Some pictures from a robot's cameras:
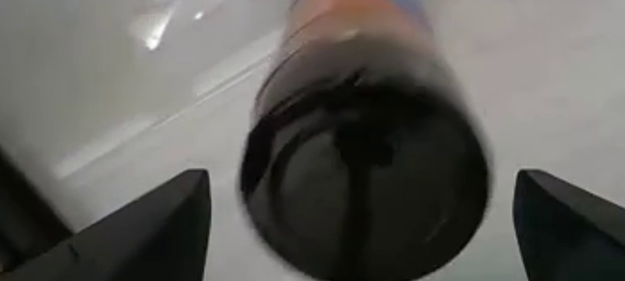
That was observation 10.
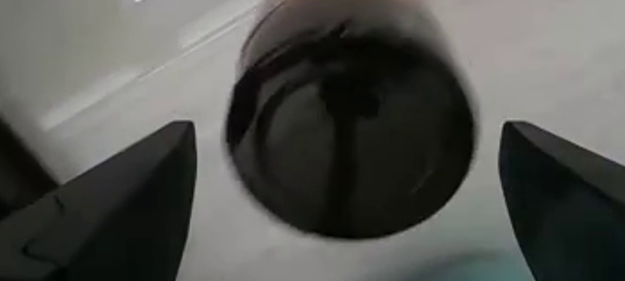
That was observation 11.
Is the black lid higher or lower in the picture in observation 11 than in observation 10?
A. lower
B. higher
B
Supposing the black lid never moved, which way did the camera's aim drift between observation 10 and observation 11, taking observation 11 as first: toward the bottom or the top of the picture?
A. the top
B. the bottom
A
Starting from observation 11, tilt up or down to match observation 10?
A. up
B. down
A
